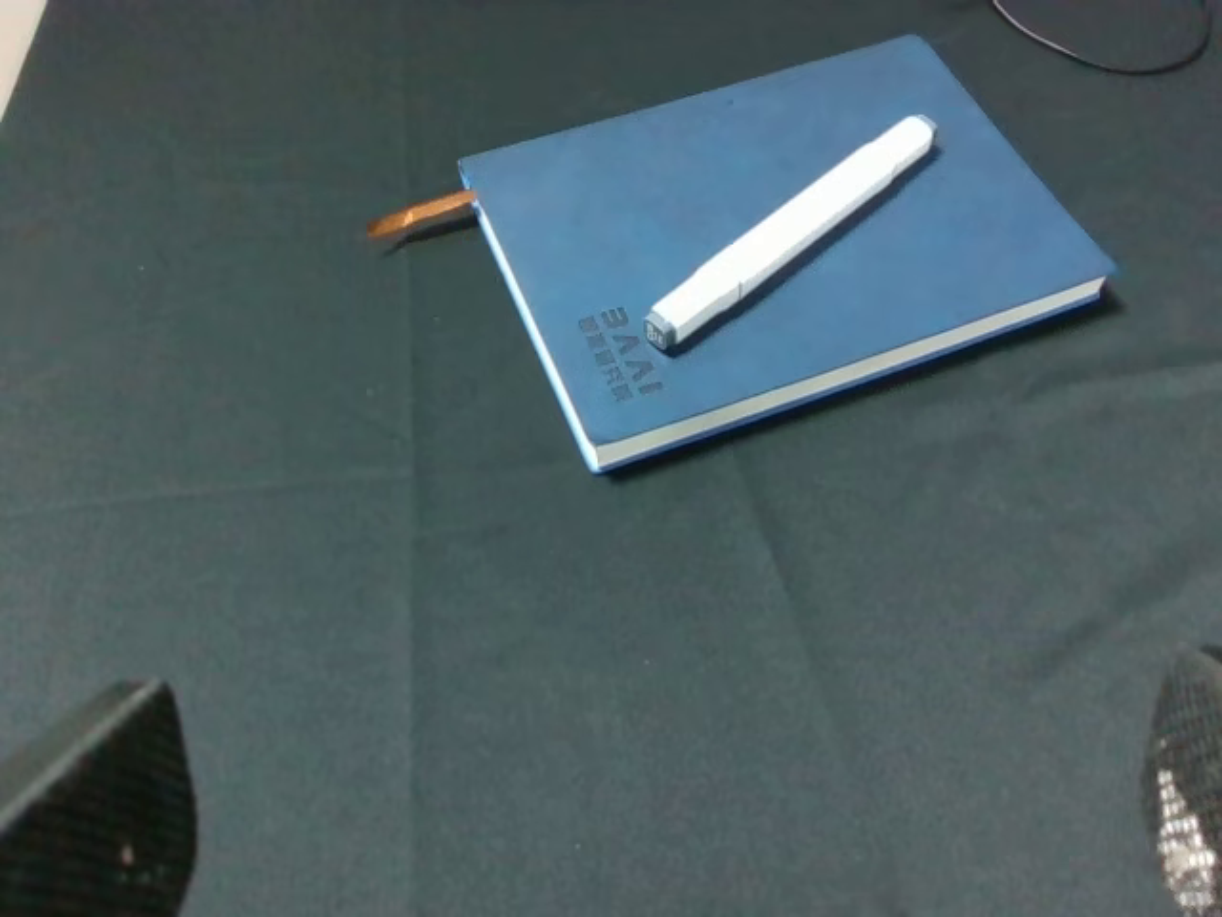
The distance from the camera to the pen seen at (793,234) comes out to 423 millimetres.
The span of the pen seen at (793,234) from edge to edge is 18 millimetres.
